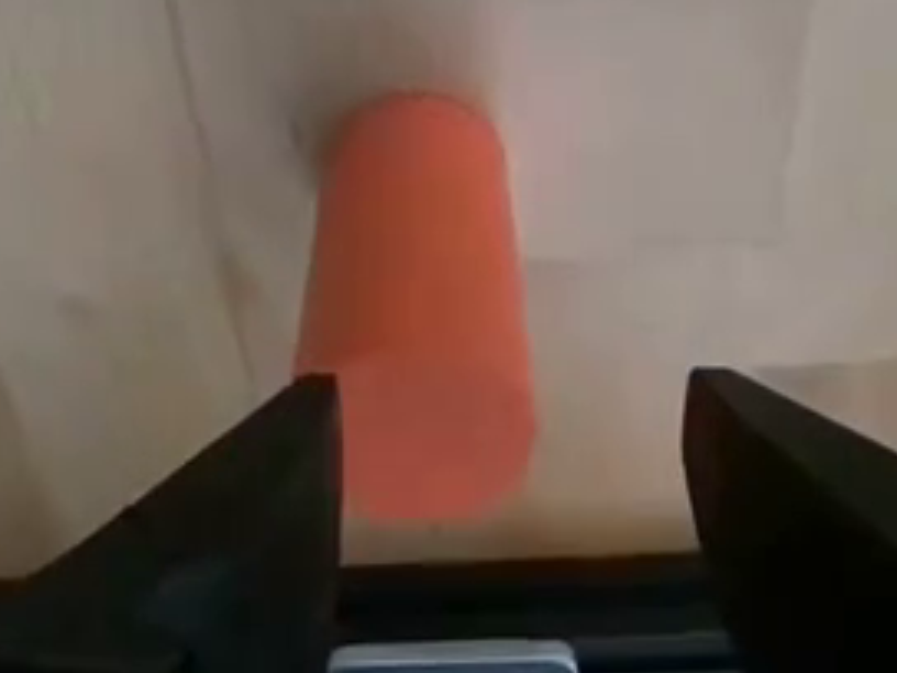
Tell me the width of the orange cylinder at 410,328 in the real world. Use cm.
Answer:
2.6 cm
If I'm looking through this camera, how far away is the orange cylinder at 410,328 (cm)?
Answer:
11.9 cm
